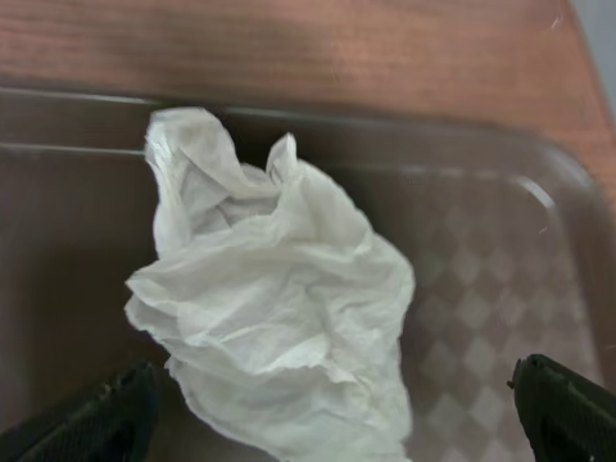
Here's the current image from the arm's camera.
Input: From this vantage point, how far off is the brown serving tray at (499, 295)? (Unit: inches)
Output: The depth is 6.5 in.
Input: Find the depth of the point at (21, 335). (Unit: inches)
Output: Maybe 4.8 in.
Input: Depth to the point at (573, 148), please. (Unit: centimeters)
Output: Around 20.2 cm.
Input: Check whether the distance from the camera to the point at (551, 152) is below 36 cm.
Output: yes
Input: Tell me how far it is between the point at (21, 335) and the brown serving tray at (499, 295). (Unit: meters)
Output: Around 0.166 m, point to point.
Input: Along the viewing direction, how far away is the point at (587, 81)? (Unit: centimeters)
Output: It's 21.9 cm away.
